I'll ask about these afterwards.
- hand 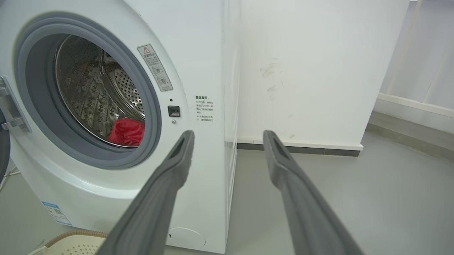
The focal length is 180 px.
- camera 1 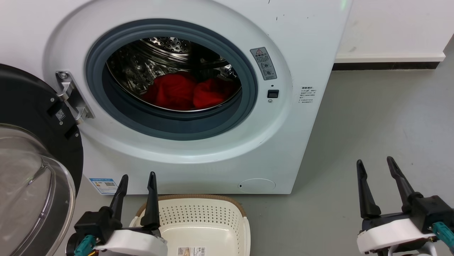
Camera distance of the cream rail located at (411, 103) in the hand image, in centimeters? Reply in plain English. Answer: The cream rail located at (411, 103) in the hand image sits about 119.9 cm away.
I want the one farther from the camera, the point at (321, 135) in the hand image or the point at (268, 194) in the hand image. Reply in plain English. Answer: The point at (321, 135) in the hand image is further.
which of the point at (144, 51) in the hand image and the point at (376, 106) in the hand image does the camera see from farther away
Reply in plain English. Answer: The point at (376, 106) in the hand image is the more distant one.
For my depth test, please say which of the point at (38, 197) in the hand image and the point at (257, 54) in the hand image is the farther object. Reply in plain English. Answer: The point at (257, 54) in the hand image sits farther back.
